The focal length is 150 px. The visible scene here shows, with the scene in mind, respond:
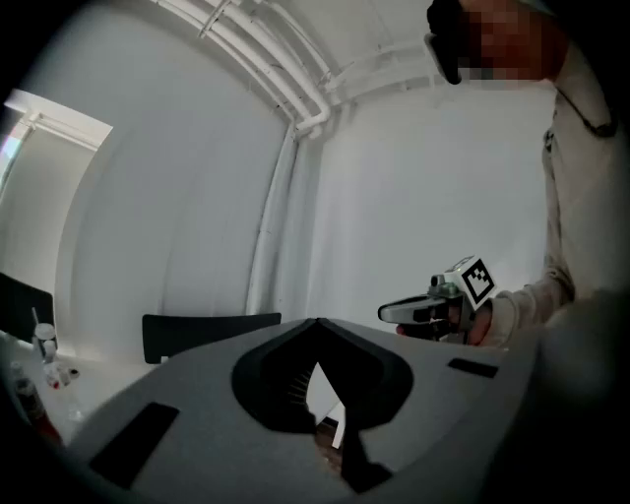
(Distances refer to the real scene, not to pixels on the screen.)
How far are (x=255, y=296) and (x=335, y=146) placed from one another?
5.894ft

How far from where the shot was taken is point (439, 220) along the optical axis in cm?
89.7

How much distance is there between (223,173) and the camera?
2.679 ft

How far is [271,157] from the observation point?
3.749ft

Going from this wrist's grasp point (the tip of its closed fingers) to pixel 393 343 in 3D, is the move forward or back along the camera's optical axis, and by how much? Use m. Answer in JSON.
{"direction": "back", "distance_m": 0.050}

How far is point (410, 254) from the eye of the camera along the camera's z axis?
964mm

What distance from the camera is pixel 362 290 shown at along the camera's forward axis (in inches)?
42.24

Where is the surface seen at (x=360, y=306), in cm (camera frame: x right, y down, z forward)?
(33.7, 41.9, 105.2)

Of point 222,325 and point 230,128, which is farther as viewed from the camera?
point 230,128

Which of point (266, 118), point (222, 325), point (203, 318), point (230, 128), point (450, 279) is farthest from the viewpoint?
point (266, 118)

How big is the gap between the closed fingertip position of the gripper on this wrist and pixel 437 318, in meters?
0.19

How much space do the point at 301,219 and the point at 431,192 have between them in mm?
1154

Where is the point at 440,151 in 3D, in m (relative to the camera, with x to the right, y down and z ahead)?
(1.113, -0.895, 0.942)

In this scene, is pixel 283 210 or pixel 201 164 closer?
pixel 201 164

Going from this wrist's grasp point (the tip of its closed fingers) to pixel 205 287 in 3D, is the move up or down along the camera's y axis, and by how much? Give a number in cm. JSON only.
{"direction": "down", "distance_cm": 15.9}

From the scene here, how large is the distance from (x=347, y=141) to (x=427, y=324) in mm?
1905

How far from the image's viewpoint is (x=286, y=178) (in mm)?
1326

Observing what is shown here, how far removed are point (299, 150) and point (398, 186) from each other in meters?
1.10

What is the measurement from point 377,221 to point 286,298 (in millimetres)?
956

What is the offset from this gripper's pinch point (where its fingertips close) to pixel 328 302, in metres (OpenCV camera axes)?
(0.094, 0.373, 1.072)

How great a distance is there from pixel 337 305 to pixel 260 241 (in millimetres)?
761

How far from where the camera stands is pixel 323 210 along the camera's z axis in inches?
55.53

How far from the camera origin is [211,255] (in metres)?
0.77

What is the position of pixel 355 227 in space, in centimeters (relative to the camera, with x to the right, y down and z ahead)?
(33.5, -19.5, 121.1)

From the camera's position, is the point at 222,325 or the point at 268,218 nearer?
the point at 222,325

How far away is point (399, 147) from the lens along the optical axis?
1.14 metres

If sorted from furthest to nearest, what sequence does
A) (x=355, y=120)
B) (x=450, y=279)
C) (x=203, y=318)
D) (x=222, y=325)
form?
(x=355, y=120)
(x=222, y=325)
(x=203, y=318)
(x=450, y=279)
